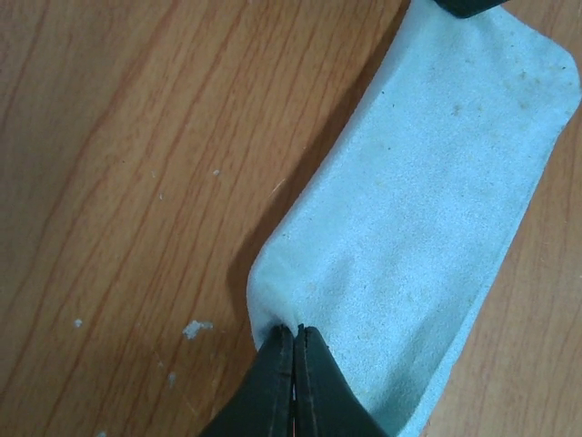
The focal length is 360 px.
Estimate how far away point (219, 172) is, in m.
0.099
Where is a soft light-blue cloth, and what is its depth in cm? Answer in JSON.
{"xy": [385, 257], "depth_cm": 10.2}
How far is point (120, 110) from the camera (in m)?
0.096
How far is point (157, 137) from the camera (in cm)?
9.7
